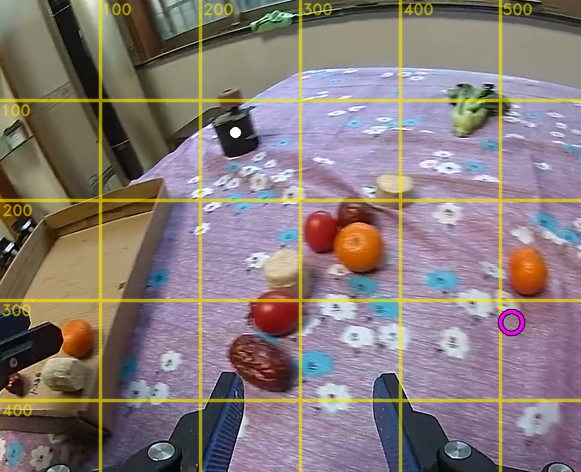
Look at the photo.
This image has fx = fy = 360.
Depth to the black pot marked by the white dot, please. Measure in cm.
About 49.1 cm.
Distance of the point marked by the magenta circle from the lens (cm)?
Somewhere near 20.0 cm.
